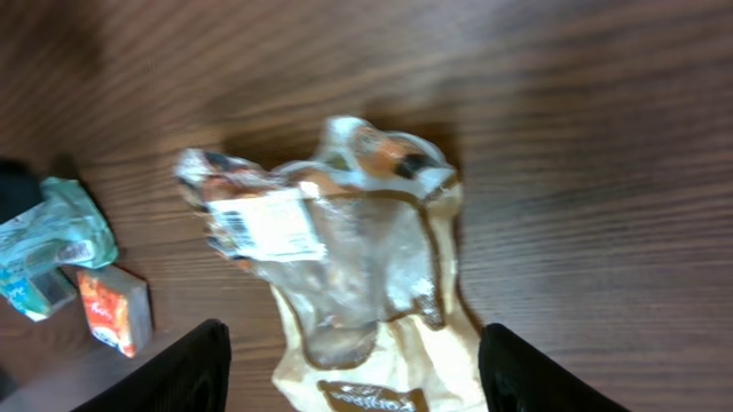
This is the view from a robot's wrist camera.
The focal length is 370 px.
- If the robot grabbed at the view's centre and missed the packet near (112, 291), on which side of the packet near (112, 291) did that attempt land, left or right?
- right
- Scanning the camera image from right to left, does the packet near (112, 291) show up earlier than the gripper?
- no
